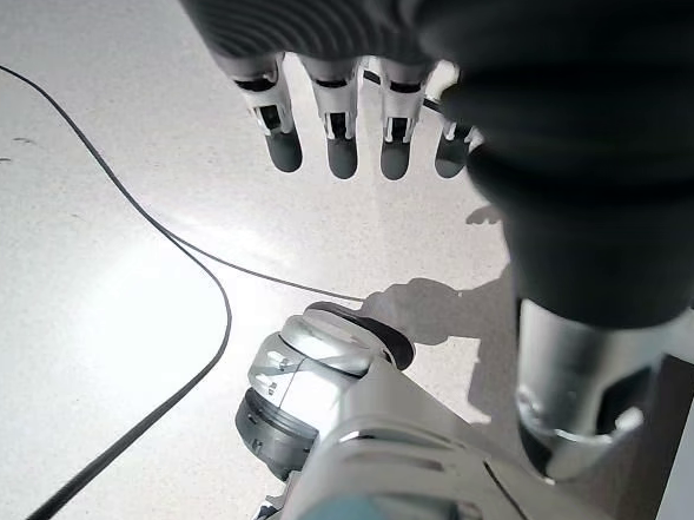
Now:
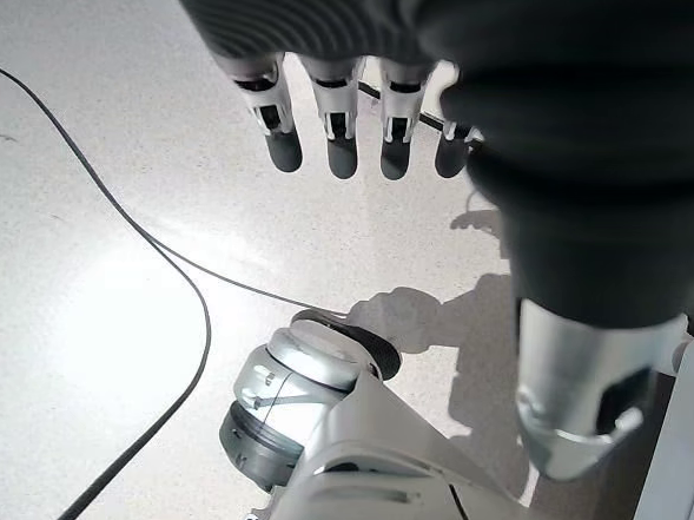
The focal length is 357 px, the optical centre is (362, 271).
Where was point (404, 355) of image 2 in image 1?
[418, 346]
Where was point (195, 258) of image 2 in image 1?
[212, 251]
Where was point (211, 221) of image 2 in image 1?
[223, 216]
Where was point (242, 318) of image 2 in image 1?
[255, 311]
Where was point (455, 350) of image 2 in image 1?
[471, 341]
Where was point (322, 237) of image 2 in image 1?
[332, 229]
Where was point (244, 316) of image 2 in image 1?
[257, 309]
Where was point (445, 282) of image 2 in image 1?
[459, 272]
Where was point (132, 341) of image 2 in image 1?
[150, 334]
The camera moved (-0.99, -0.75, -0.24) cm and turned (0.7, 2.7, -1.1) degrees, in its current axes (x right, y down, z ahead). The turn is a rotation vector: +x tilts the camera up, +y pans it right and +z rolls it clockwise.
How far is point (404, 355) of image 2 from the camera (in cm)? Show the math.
In image 1: (418, 346)
Lens distortion: small
With the camera's turn undone = (418, 346) rotated by (-0.7, -2.7, 1.1) degrees = (400, 351)
Disparity in x = 400 - 404 = -4 px, too small to triangulate
Estimated depth ~ 64.7 cm
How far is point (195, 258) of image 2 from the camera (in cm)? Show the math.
In image 1: (212, 251)
Lens distortion: small
With the camera's turn undone = (212, 251) rotated by (-0.7, -2.7, 1.1) degrees = (192, 252)
Disparity in y = 252 - 258 = -6 px, too small to triangulate
Estimated depth ~ 61.0 cm
